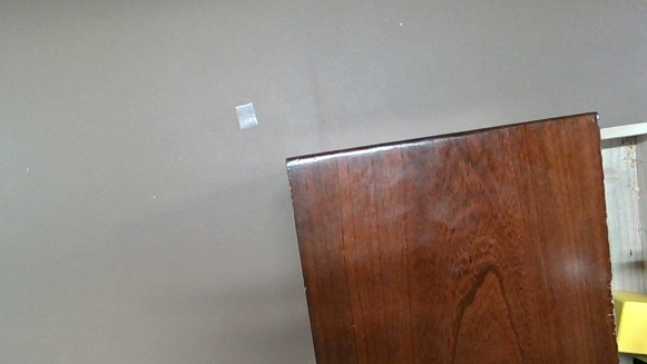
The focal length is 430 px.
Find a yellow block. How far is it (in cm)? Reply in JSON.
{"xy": [630, 305], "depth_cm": 39.5}
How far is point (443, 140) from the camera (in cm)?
35.2
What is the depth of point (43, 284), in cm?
60.0
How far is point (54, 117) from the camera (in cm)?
57.6
